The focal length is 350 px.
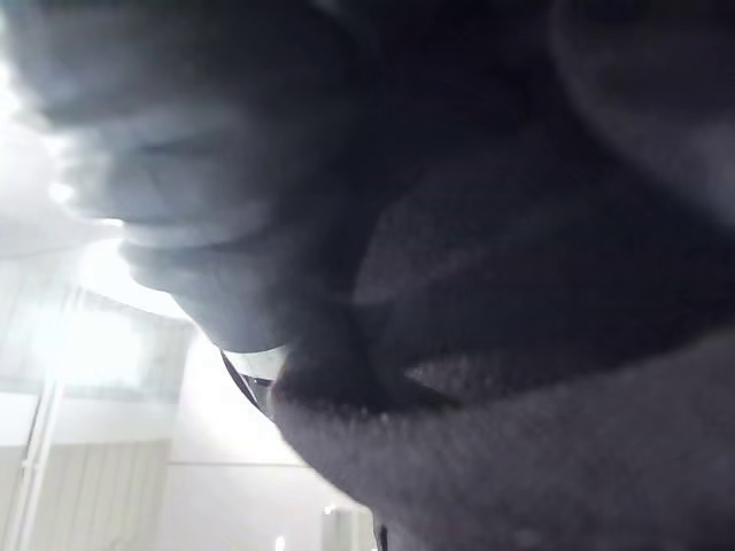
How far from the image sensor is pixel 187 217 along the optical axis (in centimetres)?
6.3

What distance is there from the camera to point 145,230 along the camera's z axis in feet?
0.22

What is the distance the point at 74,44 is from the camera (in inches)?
1.99

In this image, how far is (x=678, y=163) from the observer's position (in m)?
0.06

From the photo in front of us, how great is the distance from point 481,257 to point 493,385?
0.02 meters

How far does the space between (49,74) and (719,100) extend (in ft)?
0.34

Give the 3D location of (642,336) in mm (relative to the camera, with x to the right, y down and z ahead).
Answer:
(46, 8, 56)

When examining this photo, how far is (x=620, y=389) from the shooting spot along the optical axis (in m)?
0.05

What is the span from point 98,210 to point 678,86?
0.10 m

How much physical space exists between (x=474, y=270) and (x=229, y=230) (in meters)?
0.04

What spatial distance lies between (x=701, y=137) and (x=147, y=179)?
93mm

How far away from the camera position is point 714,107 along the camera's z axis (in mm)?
54

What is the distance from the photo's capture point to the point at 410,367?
0.206ft

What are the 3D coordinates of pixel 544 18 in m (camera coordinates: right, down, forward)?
(0.033, -0.048, 0.061)

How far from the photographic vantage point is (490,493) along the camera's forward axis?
5.3cm

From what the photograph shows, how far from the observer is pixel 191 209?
2.43 inches

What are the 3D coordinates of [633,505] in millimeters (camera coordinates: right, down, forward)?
(37, 30, 46)

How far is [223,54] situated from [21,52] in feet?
0.10
